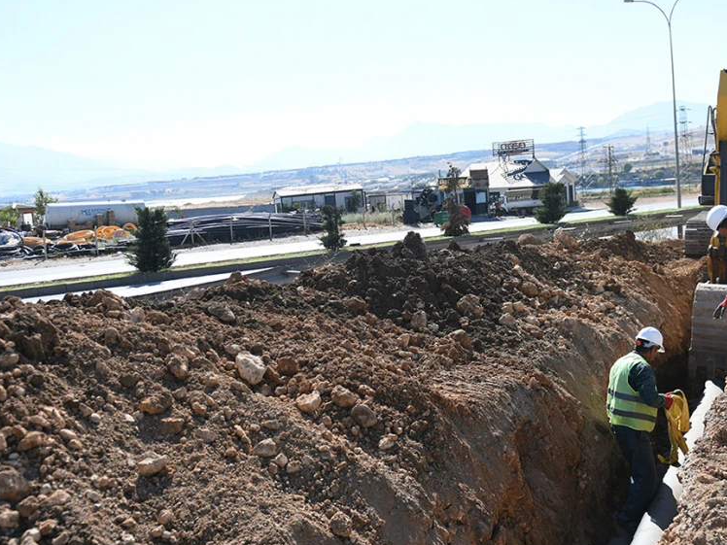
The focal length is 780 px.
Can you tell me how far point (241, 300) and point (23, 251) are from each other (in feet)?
80.5

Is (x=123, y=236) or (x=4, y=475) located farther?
(x=123, y=236)

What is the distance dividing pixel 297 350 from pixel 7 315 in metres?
2.54

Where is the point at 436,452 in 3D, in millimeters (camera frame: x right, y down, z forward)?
(635, 1555, 6726)

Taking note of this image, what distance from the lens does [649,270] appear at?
1381 centimetres

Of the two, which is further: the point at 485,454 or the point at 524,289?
the point at 524,289

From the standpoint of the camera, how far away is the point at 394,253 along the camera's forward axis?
1026cm

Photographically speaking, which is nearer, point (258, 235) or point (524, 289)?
point (524, 289)

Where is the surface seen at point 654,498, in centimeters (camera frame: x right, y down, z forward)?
(295, 229, 780)

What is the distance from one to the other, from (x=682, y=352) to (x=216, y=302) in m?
7.96

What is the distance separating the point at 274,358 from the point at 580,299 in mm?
5644

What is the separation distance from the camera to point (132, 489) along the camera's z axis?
5.34 metres

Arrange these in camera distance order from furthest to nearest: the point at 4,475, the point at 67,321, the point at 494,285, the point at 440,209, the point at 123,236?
the point at 440,209 → the point at 123,236 → the point at 494,285 → the point at 67,321 → the point at 4,475

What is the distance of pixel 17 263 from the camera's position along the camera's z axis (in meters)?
27.2

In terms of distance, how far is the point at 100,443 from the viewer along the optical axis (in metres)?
5.61

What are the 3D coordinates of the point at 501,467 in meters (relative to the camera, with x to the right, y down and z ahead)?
(1.28, 1.81, 7.19)

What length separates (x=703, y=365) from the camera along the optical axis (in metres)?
11.2

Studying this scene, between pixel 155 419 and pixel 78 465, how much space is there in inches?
33.2

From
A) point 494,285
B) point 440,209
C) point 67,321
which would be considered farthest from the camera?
point 440,209

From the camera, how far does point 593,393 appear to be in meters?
9.40

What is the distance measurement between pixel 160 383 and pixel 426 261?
4.73m

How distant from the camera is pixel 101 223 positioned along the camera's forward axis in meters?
47.3

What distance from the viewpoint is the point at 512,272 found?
442 inches
